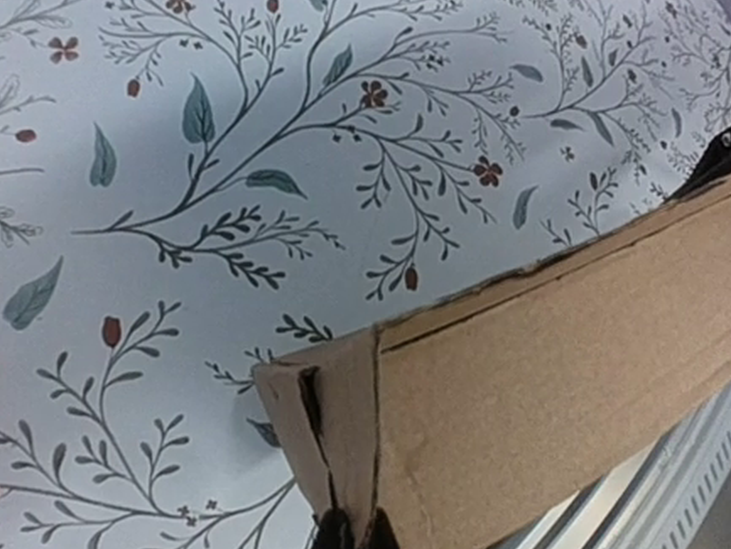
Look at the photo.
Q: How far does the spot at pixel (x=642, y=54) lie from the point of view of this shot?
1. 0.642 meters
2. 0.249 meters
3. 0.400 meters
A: 3.
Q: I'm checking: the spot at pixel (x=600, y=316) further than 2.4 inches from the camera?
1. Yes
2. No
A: 1.
